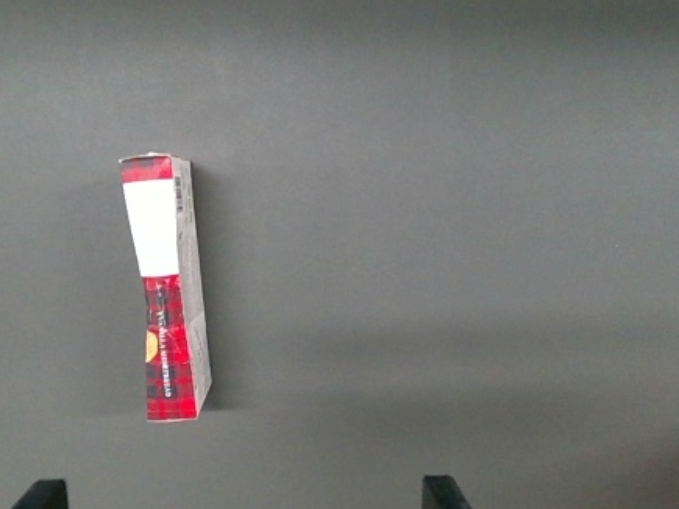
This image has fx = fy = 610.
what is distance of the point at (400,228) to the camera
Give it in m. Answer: approx. 0.535 meters
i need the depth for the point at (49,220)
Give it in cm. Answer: approx. 50.6 centimeters
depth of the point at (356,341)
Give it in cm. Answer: approx. 54.6 centimeters
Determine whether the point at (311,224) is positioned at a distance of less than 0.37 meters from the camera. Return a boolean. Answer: false
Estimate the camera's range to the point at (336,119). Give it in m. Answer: approx. 0.519 meters
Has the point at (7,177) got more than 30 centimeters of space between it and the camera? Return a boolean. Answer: true
